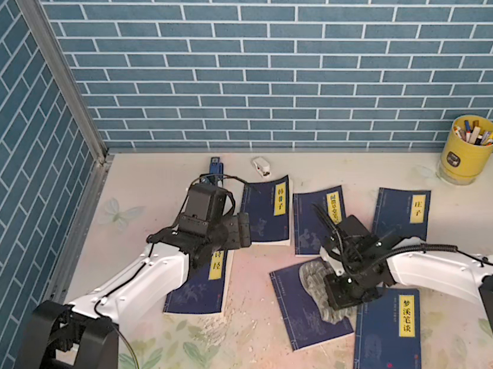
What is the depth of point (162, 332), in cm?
90.5
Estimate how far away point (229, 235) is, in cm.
82.5
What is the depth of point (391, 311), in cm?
92.1
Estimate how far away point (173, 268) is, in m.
0.594
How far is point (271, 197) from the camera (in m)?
1.107
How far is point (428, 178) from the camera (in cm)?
118.0
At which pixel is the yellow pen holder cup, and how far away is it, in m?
(466, 155), 1.087 m
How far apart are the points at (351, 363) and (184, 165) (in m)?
0.678
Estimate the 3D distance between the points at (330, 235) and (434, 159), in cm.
58.4
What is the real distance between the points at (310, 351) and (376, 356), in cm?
13.0
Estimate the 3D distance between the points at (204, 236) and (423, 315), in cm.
51.8
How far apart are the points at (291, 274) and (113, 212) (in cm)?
48.6
